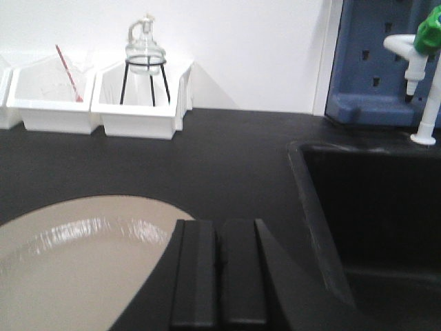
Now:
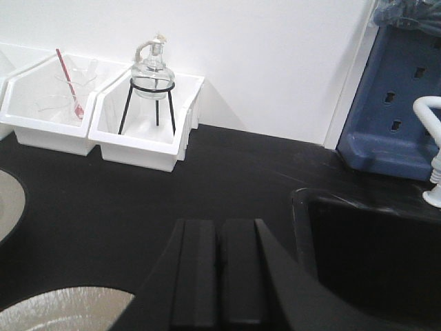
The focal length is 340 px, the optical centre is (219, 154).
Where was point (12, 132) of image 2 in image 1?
[20, 121]
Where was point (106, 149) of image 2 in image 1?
[108, 123]
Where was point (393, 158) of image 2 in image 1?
[377, 108]
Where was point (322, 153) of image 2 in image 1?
[311, 118]
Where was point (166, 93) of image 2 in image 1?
[159, 67]
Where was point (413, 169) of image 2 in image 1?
[398, 116]
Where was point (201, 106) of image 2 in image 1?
[194, 90]
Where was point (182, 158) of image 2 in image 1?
[181, 128]
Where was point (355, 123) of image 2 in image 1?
[337, 84]
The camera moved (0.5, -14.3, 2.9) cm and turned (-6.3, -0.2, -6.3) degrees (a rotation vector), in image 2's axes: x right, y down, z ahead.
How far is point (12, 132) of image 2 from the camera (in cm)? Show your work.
Match in image 1: (20, 121)
Lens distortion: small
With the camera's turn undone = (20, 121) rotated by (6.3, 0.2, 6.3) degrees = (25, 61)
Shift in y = 61 - 132 = -71 px
Pixels from centre = 61 - 154 = -93 px
Depth = (focal length * move down - pixels from centre * move ahead) / shift = (340 * (-14.3) - (-93) * 2.9) / (-71) = (-4862 - (-269.7)) / (-71) = -4592.3 / (-71) = 64.7 cm
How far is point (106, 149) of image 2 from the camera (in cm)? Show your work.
Match in image 1: (108, 123)
Lens distortion: small
With the camera's turn undone = (108, 123) rotated by (6.3, 0.2, 6.3) degrees = (114, 73)
Shift in y = 73 - 149 = -76 px
Pixels from centre = 73 - 154 = -81 px
Depth = (focal length * move down - pixels from centre * move ahead) / shift = (340 * (-14.3) - (-81) * 2.9) / (-76) = (-4862 - (-234.9)) / (-76) = -4627.1 / (-76) = 60.9 cm
